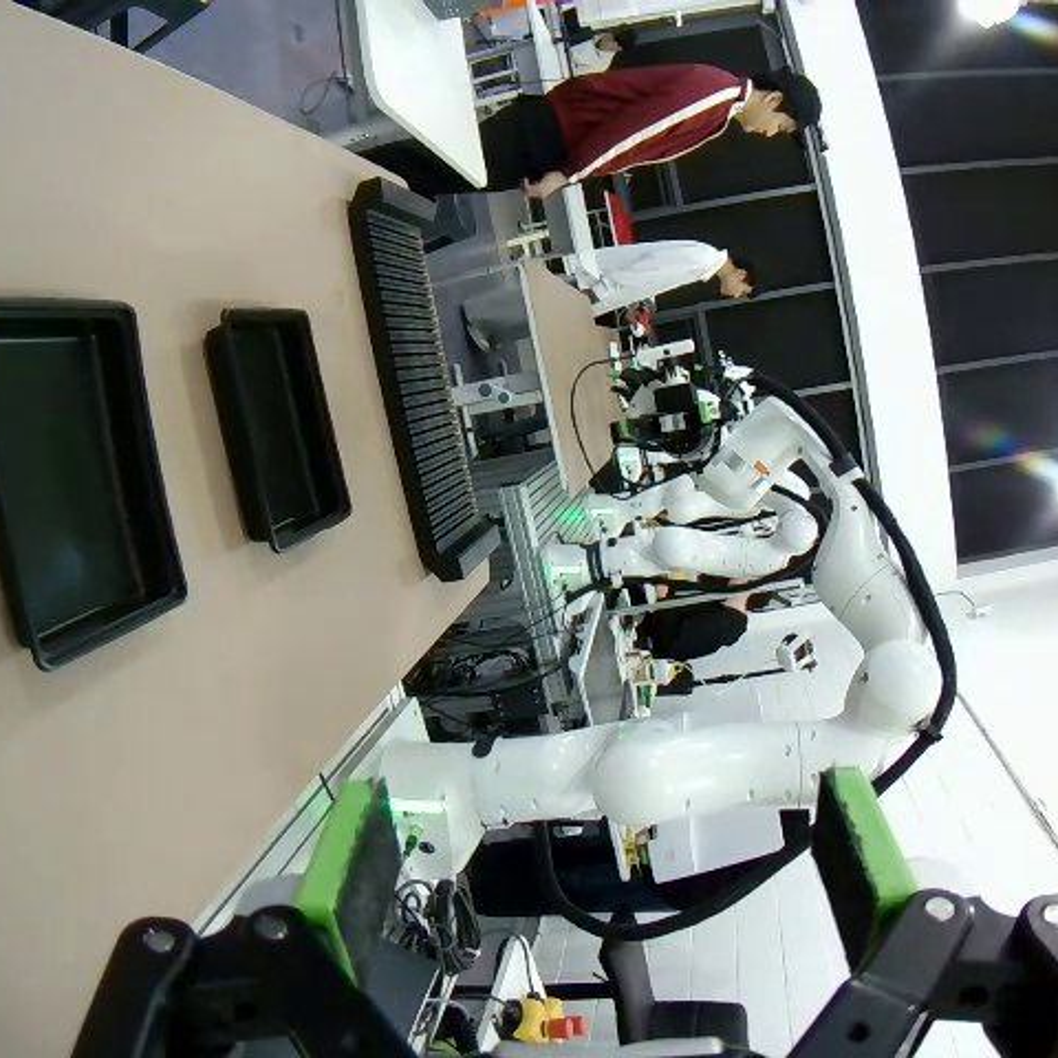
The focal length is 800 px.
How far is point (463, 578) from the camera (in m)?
0.990
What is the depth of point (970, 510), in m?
5.049
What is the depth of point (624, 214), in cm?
462.2
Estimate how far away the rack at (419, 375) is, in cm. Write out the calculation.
Actual size ~ 49.2 cm
Edge pixels: (376, 181), (462, 576)
Size in pixels = sqrt((462 - 376)**2 + (576 - 181)**2) = 404 px
Depth = focal length * actual size / size in pixels = 800 * 49.2 / 404 = 97.4 cm
